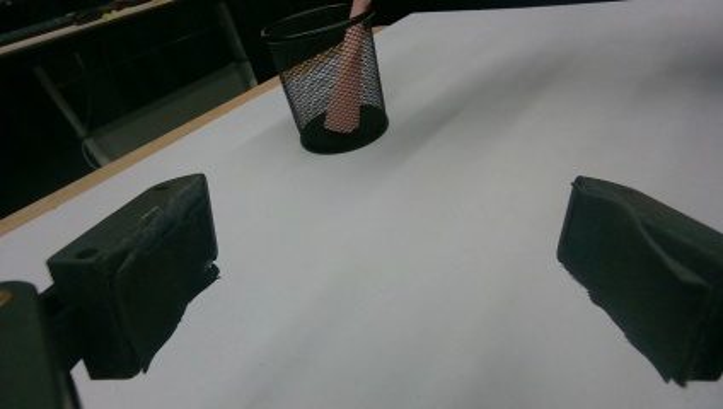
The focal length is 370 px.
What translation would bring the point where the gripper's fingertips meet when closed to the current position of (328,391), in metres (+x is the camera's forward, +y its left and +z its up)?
(0.050, 0.019, -0.084)

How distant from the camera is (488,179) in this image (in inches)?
9.79

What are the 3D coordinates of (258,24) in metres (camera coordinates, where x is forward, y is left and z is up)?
(1.773, 0.497, 0.867)

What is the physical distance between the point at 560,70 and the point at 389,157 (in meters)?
0.203

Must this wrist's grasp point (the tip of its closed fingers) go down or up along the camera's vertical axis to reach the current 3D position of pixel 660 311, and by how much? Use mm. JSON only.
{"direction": "down", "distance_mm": 22}

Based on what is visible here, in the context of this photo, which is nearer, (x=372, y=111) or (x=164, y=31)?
(x=372, y=111)

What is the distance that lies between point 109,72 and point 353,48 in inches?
67.69

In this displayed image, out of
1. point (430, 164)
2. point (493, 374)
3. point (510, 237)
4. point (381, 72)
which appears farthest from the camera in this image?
point (381, 72)

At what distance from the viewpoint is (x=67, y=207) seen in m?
0.343

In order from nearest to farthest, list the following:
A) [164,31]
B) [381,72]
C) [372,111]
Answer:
[372,111] < [381,72] < [164,31]

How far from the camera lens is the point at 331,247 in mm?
228

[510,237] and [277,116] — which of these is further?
[277,116]

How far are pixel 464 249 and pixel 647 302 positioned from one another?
0.143 metres

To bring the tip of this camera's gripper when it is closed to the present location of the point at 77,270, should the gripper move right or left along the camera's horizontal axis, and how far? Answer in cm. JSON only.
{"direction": "left", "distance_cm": 4.9}

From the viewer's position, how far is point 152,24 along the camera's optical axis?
1.121m

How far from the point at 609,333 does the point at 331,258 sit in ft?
0.460

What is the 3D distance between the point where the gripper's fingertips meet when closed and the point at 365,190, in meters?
0.160

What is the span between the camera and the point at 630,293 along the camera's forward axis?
0.215 feet

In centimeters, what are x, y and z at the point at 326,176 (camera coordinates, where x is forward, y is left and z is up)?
(29.2, 2.8, 2.2)

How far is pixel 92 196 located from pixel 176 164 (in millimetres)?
80

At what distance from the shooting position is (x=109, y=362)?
6.3 centimetres

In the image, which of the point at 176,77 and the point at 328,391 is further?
the point at 176,77

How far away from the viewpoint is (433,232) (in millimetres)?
220

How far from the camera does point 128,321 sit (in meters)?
0.064

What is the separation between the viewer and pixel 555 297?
0.170 m

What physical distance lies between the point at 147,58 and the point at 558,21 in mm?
1710

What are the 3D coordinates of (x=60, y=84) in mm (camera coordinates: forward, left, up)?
(1315, 1079, 431)
